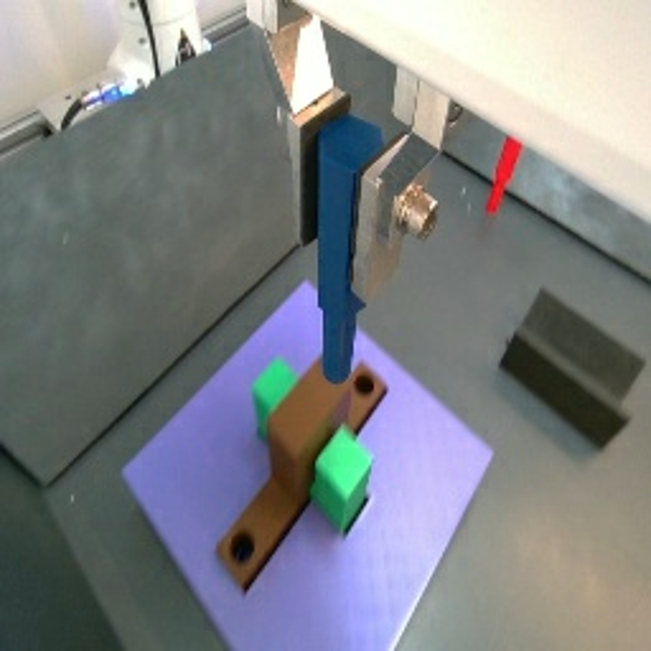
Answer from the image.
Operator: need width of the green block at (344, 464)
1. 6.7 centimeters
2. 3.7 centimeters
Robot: 2
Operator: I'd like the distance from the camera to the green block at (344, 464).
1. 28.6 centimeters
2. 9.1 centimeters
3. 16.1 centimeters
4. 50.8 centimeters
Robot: 1
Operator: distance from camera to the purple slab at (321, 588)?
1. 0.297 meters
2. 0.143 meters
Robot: 1
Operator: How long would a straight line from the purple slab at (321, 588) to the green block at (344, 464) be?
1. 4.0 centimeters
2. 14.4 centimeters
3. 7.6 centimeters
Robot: 3
